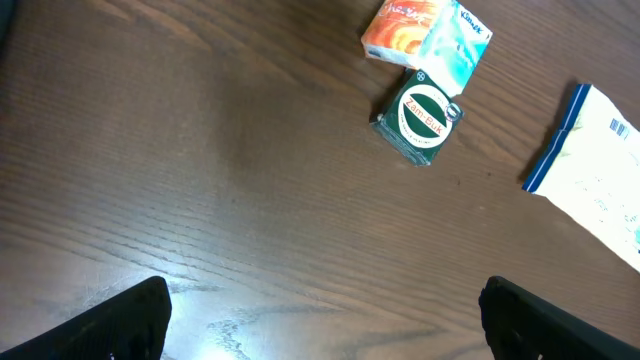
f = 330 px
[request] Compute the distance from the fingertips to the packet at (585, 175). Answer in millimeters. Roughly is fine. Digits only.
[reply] 403
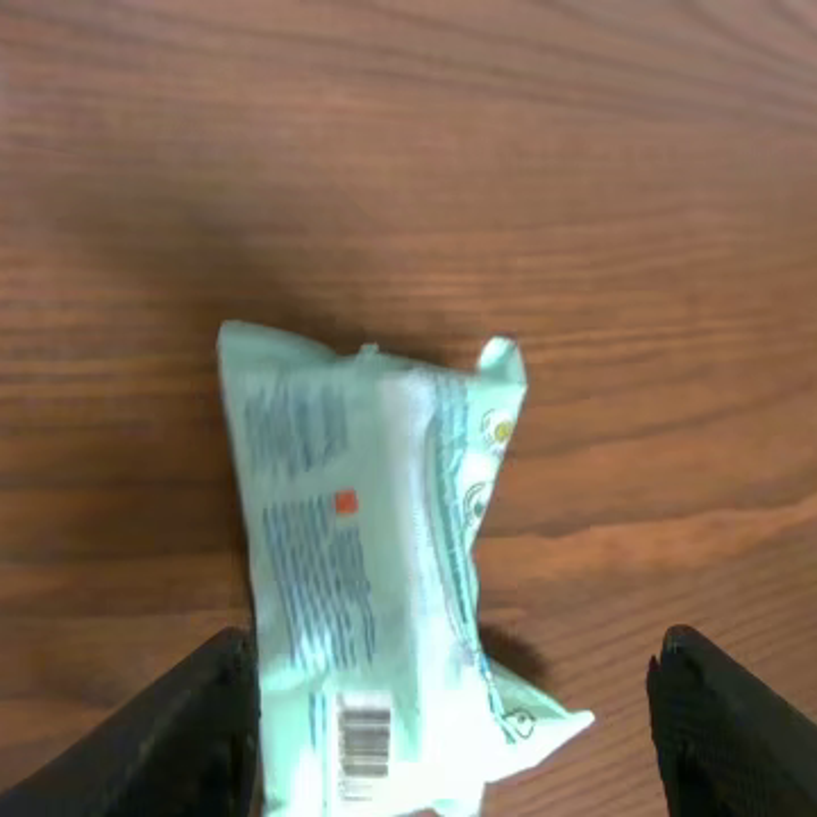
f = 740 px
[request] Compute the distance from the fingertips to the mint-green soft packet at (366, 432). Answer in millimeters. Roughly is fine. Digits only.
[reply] 82
